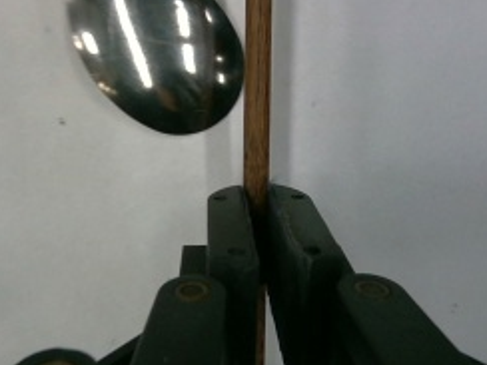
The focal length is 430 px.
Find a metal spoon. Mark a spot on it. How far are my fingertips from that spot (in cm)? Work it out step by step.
Where the fingertips would meet: at (256, 220), depth ≈ 11.4 cm
Metal spoon: at (156, 40), depth ≈ 11.5 cm
Forward = object depth - fingertip depth = 11.5 - 11.4 = 0.1 cm
Right of the fingertips ≈ -2.6 cm
Down from the fingertips ≈ -4.8 cm
Distance = sqrt(forward^2 + right^2 + down^2) = sqrt(0.1^2 + (-2.6)^2 + (-4.8)^2) = 5.5 cm
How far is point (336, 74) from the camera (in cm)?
11.5
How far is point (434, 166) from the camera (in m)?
0.117
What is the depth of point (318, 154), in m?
0.118
